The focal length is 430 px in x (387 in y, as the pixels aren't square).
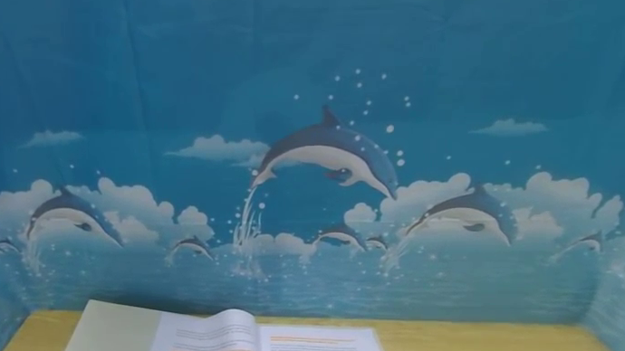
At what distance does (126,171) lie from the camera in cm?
57.3

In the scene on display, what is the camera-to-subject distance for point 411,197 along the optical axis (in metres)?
0.64

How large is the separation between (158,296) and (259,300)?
182mm

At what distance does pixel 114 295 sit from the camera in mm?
706

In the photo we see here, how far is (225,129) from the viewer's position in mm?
553

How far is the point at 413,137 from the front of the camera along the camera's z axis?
59.3 centimetres

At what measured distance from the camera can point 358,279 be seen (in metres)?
0.71

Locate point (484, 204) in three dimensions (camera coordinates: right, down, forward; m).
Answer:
(0.234, 0.047, 0.660)

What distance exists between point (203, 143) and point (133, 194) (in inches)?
5.58

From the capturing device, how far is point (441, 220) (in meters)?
0.67

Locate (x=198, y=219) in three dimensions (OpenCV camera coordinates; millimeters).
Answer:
(-167, 70, 618)

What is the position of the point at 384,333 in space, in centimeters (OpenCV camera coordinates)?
(12.6, 30.0, 74.7)

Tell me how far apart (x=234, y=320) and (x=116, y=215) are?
0.27m

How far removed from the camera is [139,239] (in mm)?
626

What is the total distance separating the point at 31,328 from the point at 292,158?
1.855ft

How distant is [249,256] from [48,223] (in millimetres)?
322

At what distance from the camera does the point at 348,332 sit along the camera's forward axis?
0.74 metres

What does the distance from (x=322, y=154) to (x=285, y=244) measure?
171mm
